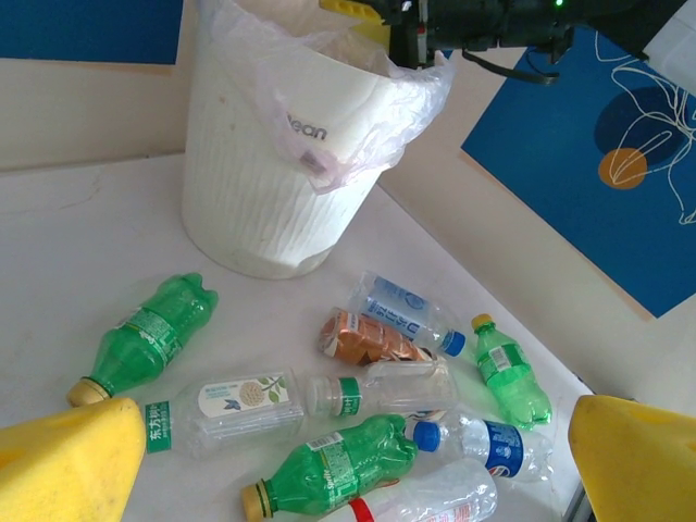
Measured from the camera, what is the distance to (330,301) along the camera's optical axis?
57.2cm

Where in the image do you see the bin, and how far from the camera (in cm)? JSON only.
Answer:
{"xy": [251, 185], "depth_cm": 44.2}

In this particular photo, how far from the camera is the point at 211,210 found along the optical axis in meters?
0.49

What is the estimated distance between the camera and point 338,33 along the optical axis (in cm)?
35.0

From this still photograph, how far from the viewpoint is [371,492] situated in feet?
1.26

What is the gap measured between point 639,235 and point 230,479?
2.065 ft

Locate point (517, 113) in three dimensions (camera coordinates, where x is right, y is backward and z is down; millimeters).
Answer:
(276, -695, -240)

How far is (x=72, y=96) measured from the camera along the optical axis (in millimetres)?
522

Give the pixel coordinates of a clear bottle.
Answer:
(223,406)

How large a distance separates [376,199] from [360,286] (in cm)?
28.5

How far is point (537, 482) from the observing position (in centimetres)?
50.4

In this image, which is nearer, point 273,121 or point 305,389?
point 273,121

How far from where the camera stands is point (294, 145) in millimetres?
395

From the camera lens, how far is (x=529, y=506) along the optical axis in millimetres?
479

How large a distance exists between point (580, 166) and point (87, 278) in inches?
27.03

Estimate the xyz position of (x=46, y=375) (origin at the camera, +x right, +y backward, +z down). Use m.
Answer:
(-0.271, -0.379, 0.103)

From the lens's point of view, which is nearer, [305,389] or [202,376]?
[202,376]

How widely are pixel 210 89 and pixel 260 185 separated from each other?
0.10 metres

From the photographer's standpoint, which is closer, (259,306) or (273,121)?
(273,121)
